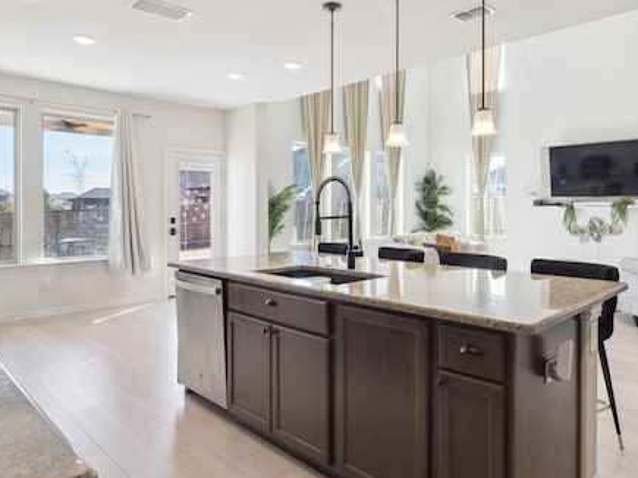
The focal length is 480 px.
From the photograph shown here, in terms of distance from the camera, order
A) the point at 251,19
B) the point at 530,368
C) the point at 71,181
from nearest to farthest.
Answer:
the point at 530,368, the point at 251,19, the point at 71,181

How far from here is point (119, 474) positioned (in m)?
2.37

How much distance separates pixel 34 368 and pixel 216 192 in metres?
3.52

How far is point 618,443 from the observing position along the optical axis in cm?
239

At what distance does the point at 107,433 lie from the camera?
279 cm

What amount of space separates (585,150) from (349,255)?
622 cm

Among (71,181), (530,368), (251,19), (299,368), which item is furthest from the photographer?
(71,181)

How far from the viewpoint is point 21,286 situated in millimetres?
5547

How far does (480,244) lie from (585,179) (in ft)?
6.40

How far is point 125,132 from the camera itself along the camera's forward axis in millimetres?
5976

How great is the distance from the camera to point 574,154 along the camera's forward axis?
24.3 ft

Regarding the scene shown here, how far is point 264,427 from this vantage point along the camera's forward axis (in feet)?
8.36

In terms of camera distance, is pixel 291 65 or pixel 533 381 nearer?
pixel 533 381

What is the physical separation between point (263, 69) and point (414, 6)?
2.06 m

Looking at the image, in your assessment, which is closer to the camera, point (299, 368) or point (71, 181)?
point (299, 368)

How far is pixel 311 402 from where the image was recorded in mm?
2224

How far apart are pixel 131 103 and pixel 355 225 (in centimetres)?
413

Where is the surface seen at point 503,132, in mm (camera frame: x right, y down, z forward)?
(3363, -1932, 8427)

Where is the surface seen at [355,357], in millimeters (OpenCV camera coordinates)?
(158, 493, 2009)

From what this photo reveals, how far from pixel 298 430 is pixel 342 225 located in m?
6.08

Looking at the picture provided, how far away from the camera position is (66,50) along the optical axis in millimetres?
4448

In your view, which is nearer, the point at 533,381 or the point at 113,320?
the point at 533,381

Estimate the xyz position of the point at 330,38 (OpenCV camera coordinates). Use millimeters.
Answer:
(106, -1644, 3944)
